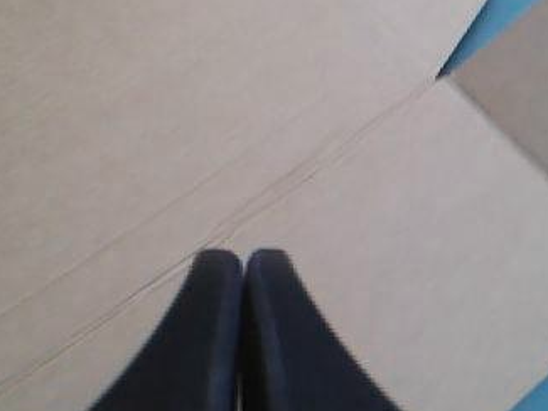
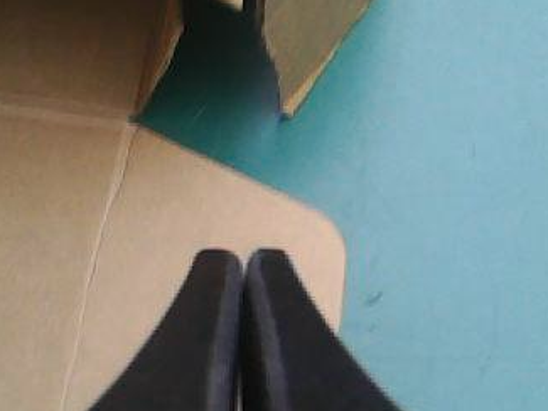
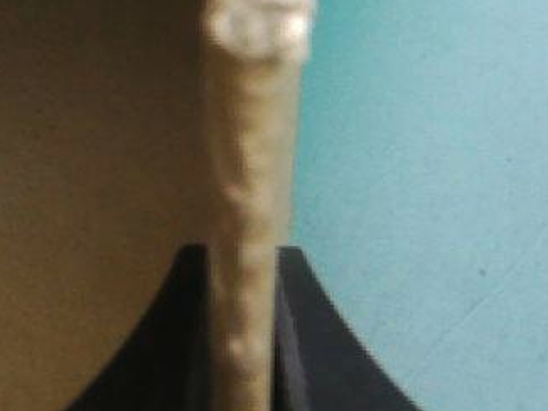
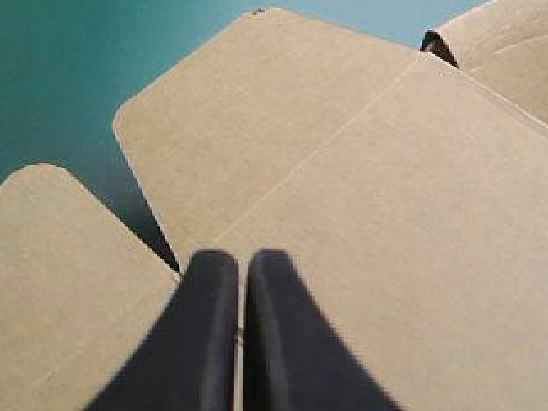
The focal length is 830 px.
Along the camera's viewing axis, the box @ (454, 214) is 15.6 inches out.
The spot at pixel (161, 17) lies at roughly 23.0 inches from the camera.
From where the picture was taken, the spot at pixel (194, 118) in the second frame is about 13.6 inches away.
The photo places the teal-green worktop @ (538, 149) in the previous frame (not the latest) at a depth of 10.1 inches.
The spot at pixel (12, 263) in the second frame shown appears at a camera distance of 13.0 inches.
